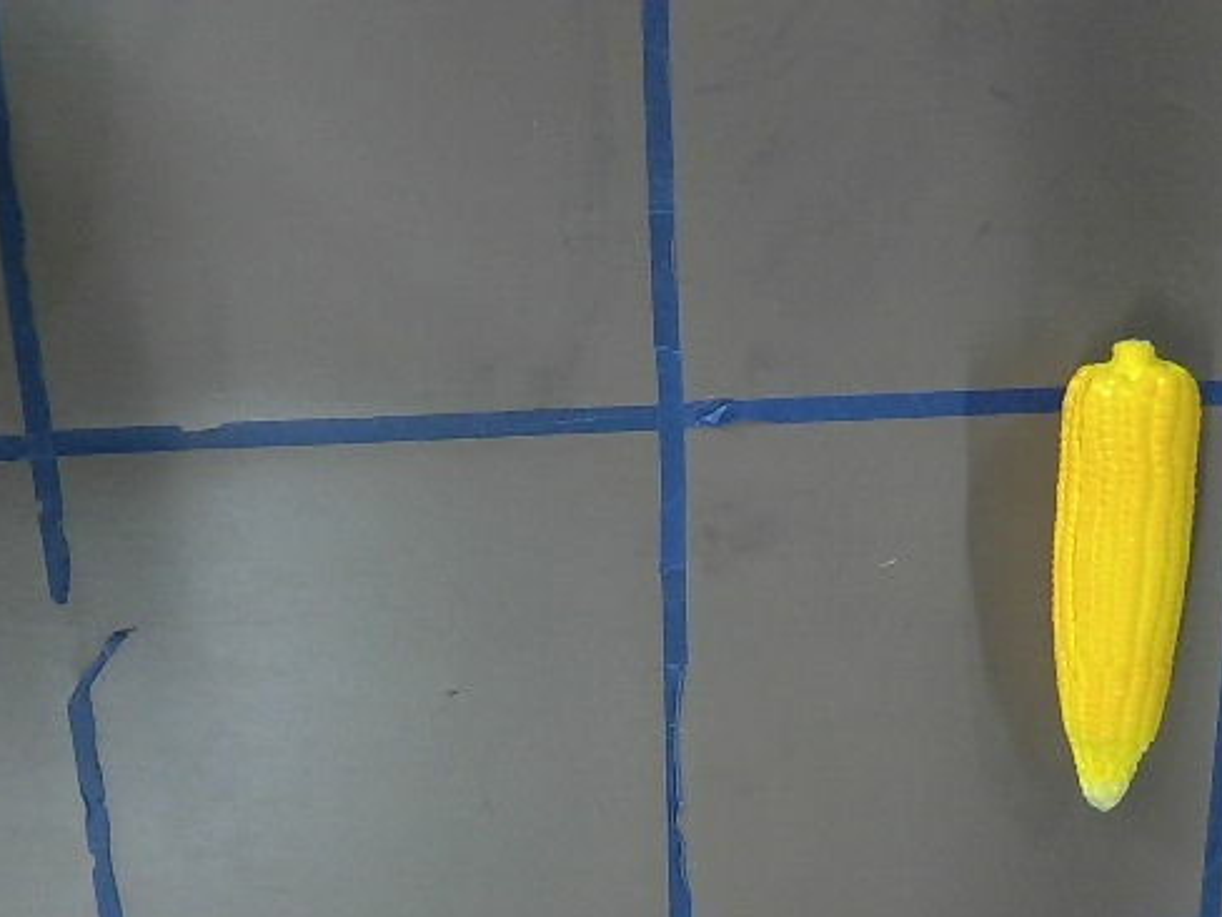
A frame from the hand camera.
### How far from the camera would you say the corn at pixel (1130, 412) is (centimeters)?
Around 42.1 cm.

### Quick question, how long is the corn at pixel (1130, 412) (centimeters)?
It comes to about 18.8 cm.

